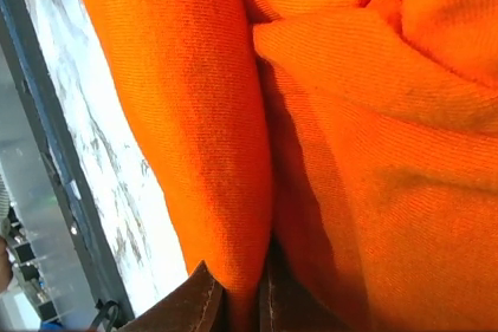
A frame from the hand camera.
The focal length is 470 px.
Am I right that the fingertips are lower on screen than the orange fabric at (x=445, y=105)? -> Yes.
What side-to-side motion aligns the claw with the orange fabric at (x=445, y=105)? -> Roughly 34 mm to the right.
